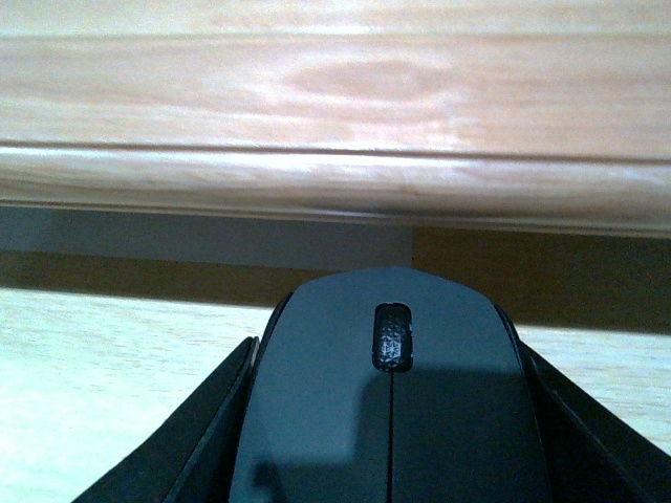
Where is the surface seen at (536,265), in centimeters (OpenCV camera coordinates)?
(7.5, 0.3, 15.6)

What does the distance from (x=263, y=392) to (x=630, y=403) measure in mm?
119

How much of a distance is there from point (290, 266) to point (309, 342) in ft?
0.259

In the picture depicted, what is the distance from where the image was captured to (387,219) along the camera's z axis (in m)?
0.094

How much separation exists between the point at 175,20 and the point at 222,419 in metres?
0.112

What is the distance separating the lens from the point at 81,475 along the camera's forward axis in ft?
0.442

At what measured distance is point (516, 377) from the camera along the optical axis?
8.4 cm

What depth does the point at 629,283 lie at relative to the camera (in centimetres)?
14.9

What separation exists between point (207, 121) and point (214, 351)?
0.087 meters

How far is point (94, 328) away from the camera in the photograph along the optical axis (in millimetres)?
161

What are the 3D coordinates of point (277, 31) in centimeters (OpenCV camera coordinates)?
(-1.6, -6.2, 11.4)

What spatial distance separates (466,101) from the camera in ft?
0.306

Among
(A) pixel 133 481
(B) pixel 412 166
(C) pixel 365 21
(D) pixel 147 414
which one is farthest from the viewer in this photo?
(D) pixel 147 414

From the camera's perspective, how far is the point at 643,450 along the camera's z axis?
68 millimetres

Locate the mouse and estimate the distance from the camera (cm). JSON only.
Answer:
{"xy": [388, 419], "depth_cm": 7.6}

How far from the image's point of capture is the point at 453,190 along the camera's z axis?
0.085m

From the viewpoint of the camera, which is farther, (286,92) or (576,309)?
(576,309)

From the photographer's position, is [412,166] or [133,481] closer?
[133,481]
